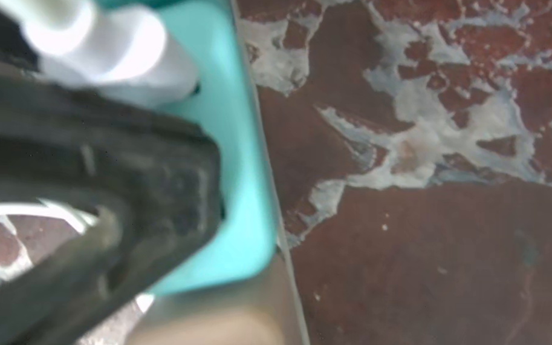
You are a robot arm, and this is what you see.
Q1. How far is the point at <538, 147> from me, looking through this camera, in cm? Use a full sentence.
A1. In camera coordinates, the point at <538, 147> has a depth of 12.8cm.

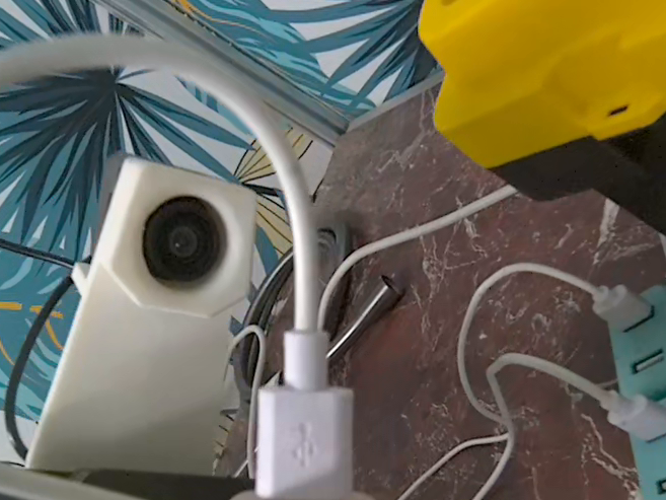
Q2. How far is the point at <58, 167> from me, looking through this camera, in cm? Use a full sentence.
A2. In camera coordinates, the point at <58, 167> has a depth of 77.6cm.

